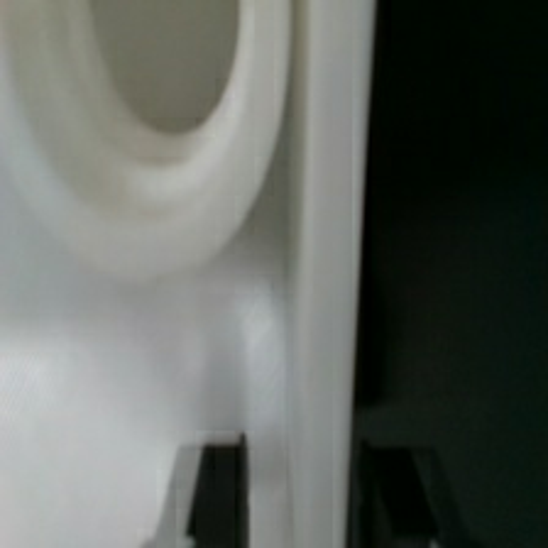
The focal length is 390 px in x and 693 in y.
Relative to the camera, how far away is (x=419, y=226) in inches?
3.30

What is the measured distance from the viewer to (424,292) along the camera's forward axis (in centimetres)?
8.8

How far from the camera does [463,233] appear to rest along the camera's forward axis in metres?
0.085

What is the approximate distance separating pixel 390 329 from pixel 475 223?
2.2cm

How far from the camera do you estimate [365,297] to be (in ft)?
0.285

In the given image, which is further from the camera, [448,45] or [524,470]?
[524,470]

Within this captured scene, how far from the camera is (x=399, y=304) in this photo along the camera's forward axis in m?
0.088

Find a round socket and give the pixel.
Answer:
(148, 99)

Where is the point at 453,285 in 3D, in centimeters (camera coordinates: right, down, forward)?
(4.0, 0.2, 8.8)

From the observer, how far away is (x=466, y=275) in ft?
0.288

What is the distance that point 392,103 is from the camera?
7.7 cm

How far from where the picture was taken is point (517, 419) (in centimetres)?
10.0

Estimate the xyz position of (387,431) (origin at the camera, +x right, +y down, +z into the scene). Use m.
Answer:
(0.027, 0.023, 0.096)

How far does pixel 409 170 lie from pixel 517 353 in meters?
0.041

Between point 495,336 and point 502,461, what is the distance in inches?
0.91

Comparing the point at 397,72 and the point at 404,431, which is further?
the point at 404,431
